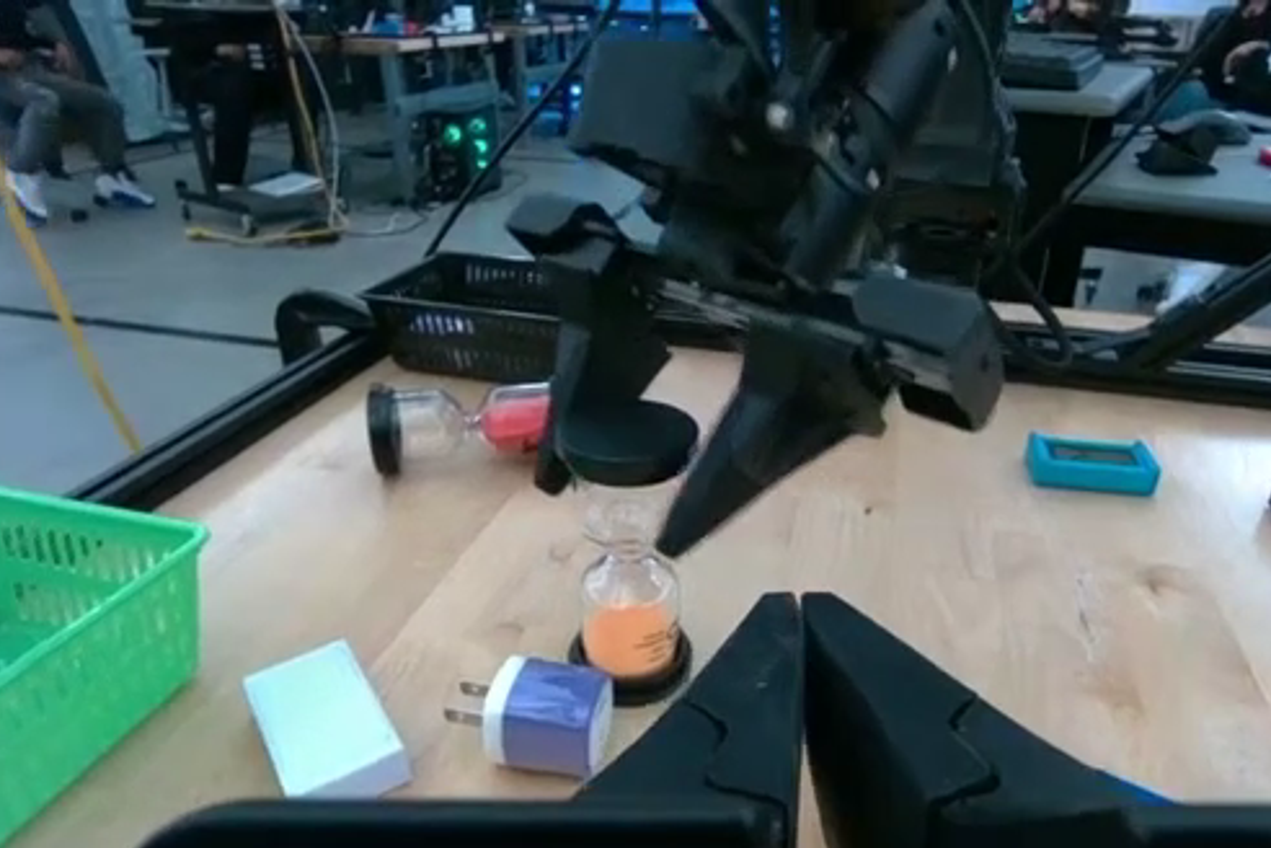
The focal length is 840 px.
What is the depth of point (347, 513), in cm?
39.8
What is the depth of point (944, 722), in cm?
7.0
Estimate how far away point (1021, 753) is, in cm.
6.4
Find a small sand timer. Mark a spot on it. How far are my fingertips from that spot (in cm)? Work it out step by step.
Where the fingertips would meet: pixel (792, 620), depth: about 11.0 cm
Small sand timer: pixel (623, 440), depth: about 26.7 cm
Forward = object depth - fingertip depth = 26.7 - 11.0 = 15.7 cm
Right of the fingertips: about -3.9 cm
Down from the fingertips: about -3.0 cm
Straight-line distance = sqrt(forward^2 + right^2 + down^2) = sqrt(15.7^2 + (-3.9)^2 + (-3.0)^2) = 16.5 cm
